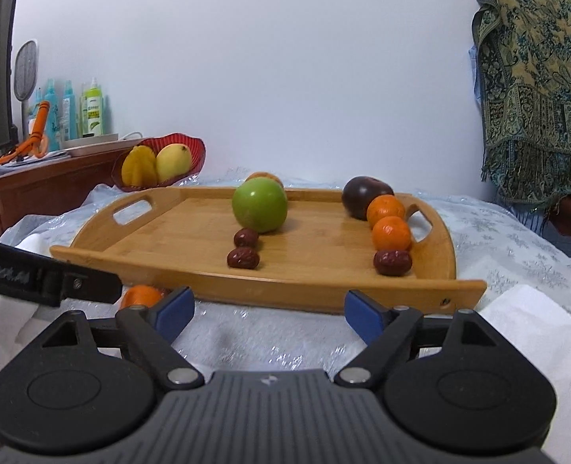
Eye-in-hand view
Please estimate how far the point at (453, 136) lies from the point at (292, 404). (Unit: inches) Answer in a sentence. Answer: Measured in 3D, the distance from the point at (453, 136) to the point at (292, 404) is 31.0 inches.
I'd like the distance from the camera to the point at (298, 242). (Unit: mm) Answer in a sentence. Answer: The point at (298, 242) appears at a camera distance of 289 millimetres.
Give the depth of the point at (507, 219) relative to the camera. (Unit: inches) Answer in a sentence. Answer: The camera is separated from the point at (507, 219) by 16.2 inches.
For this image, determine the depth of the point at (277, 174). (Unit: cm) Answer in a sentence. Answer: The point at (277, 174) has a depth from the camera of 77.2 centimetres.
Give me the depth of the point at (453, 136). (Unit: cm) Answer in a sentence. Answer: In camera coordinates, the point at (453, 136) has a depth of 64.6 centimetres.
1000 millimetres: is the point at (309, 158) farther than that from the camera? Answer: Nope
